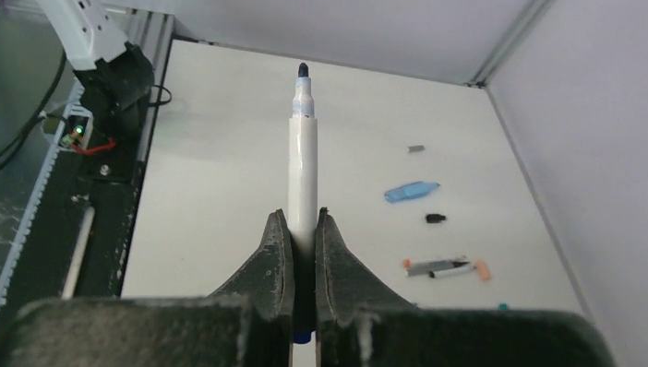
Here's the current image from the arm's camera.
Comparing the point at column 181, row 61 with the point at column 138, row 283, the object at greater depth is the point at column 181, row 61.
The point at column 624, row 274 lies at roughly 24.7 inches from the camera.
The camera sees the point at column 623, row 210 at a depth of 25.1 inches.
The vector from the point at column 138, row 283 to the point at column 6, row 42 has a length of 19.2 inches.
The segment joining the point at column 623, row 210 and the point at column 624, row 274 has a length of 3.9 inches.
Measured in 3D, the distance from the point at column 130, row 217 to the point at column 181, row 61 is 13.1 inches.
